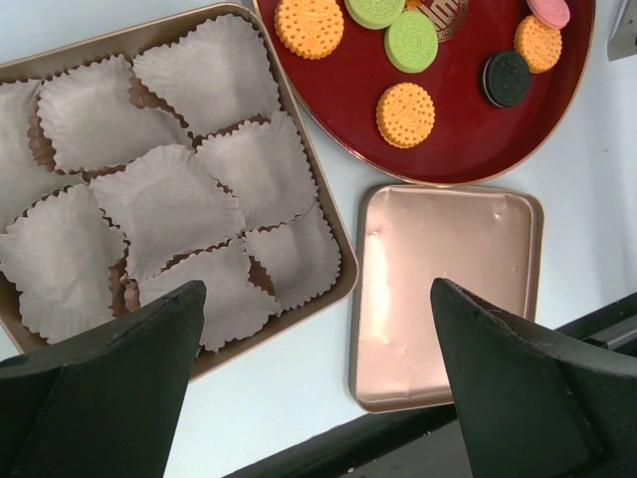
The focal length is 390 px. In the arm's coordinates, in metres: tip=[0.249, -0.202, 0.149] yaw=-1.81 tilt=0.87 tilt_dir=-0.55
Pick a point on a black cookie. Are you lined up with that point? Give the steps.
Black cookie: at (505, 75)
Going straight down, the gripper lands at: (262, 259)
Error right in the image ≈ 0.207 m
Error up in the image ≈ 0.142 m
Image right, in the arm's axes = (cos(yaw), sin(yaw)) = (cos(-1.81), sin(-1.81)) = (-0.237, -0.972)
Image up, in the arm's axes = (-sin(yaw), cos(yaw)) = (0.972, -0.237)
Move = error right · image right + error up · image up = 0.207 · (-0.237, -0.972) + 0.142 · (0.972, -0.237) = (0.089, -0.235) m
New position = tip + move = (0.249, -0.202) + (0.089, -0.235) = (0.338, -0.437) m
Distance to move = √(0.089² + (-0.235)²) = 0.251 m
Lined up (within 0.02 m)? 0.251 ≥ 0.02, so no
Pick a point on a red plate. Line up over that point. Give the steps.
Red plate: at (479, 139)
Going straight down, the gripper lands at: (262, 259)
Error right in the image ≈ 0.193 m
Error up in the image ≈ 0.090 m
Image right, in the arm's axes = (cos(yaw), sin(yaw)) = (cos(-1.81), sin(-1.81)) = (-0.237, -0.972)
Image up, in the arm's axes = (-sin(yaw), cos(yaw)) = (0.972, -0.237)
Move = error right · image right + error up · image up = 0.193 · (-0.237, -0.972) + 0.090 · (0.972, -0.237) = (0.042, -0.209) m
New position = tip + move = (0.249, -0.202) + (0.042, -0.209) = (0.291, -0.411) m
Distance to move = √(0.042² + (-0.209)²) = 0.213 m
Lined up to begin with (within 0.02 m)? 0.213 ≥ 0.02, so no
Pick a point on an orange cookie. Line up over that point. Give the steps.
Orange cookie: at (311, 25)
Going straight down, the gripper lands at: (262, 259)
Error right in the image ≈ 0.039 m
Error up in the image ≈ 0.157 m
Image right, in the arm's axes = (cos(yaw), sin(yaw)) = (cos(-1.81), sin(-1.81)) = (-0.237, -0.972)
Image up, in the arm's axes = (-sin(yaw), cos(yaw)) = (0.972, -0.237)
Move = error right · image right + error up · image up = 0.039 · (-0.237, -0.972) + 0.157 · (0.972, -0.237) = (0.143, -0.075) m
New position = tip + move = (0.249, -0.202) + (0.143, -0.075) = (0.392, -0.277) m
Distance to move = √(0.143² + (-0.075)²) = 0.161 m
Lined up to begin with (within 0.02 m)? 0.161 ≥ 0.02, so no
